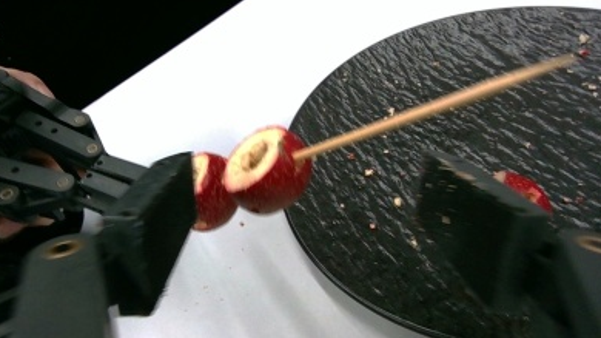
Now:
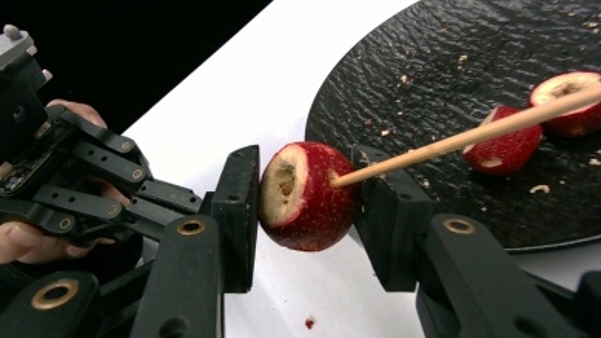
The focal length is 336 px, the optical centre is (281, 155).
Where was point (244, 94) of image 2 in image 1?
[211, 97]
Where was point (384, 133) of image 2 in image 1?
[368, 173]
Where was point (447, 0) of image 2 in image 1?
[442, 32]
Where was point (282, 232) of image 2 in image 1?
on the gripper
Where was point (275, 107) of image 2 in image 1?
[245, 118]
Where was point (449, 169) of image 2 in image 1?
hidden
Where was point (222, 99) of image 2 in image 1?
[186, 98]
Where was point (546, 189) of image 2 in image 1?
hidden
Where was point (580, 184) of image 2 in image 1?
hidden
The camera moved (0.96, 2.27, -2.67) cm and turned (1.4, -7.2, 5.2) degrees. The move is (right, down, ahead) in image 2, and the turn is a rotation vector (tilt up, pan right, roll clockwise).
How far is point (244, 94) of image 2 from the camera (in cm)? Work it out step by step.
Match in image 1: (211, 97)
Lens distortion: small
With the camera's turn undone = (211, 97) rotated by (-1.4, 7.2, -5.2) degrees = (250, 111)
Shift in y = 111 - 94 = 17 px
Pixels from centre = 111 - 155 = -44 px
Depth = (focal length × move down - pixels from centre × move ahead) / shift = (336 × 2.27 - (-44) × (-2.67)) / 17 = (762.72 - 117.48) / 17 = 645.24 / 17 = 38.0 cm
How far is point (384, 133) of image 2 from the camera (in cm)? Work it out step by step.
Match in image 1: (368, 173)
Lens distortion: small
With the camera's turn undone = (368, 173) rotated by (-1.4, 7.2, -5.2) degrees = (417, 172)
Shift in y = 172 - 133 = 39 px
Pixels from centre = 172 - 155 = 17 px
Depth = (focal length × move down - pixels from centre × move ahead) / shift = (336 × 2.27 - 17 × (-2.67)) / 39 = (762.72 - (-45.39)) / 39 = 808.11 / 39 = 20.7 cm
